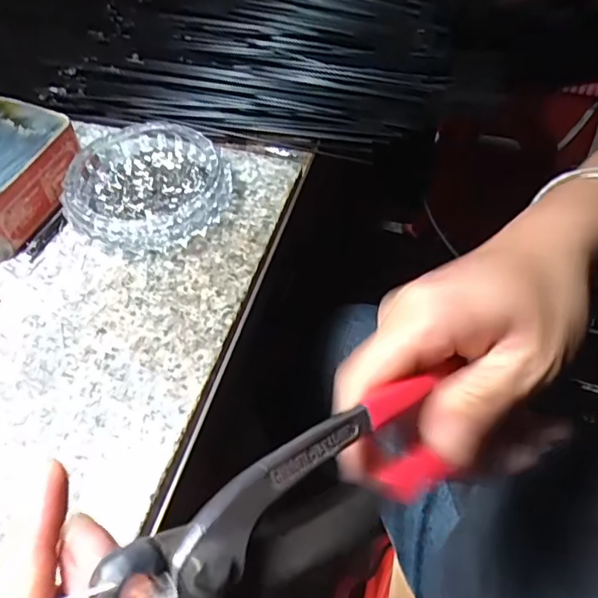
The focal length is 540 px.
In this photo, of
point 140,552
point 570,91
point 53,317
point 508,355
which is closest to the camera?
point 140,552

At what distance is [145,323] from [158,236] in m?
0.065

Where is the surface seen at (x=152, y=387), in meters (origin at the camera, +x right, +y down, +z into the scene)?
(-0.091, 0.055, 0.335)

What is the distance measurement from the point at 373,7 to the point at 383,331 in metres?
0.487

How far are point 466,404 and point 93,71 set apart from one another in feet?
1.649

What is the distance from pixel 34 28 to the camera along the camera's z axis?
0.555 meters

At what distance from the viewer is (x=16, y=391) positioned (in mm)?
336

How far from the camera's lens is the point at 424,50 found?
52.7 centimetres

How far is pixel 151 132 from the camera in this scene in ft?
1.470

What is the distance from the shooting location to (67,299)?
1.242ft

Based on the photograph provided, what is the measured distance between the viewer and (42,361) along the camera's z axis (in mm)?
349

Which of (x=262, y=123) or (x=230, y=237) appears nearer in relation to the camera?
(x=230, y=237)

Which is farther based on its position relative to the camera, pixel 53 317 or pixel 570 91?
pixel 570 91

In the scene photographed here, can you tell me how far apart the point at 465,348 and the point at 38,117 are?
0.411m

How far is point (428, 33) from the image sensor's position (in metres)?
0.546

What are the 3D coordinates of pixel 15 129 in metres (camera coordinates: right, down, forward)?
(-0.238, -0.143, 0.451)

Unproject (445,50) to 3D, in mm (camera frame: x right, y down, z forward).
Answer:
(144, -244, 527)

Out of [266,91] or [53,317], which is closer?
[53,317]

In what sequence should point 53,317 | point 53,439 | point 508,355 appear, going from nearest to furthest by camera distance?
point 508,355 < point 53,439 < point 53,317

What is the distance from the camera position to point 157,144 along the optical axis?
0.451 metres

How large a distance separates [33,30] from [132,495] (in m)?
0.499

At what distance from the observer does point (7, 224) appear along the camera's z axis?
1.268 ft

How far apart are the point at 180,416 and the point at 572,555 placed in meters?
0.221
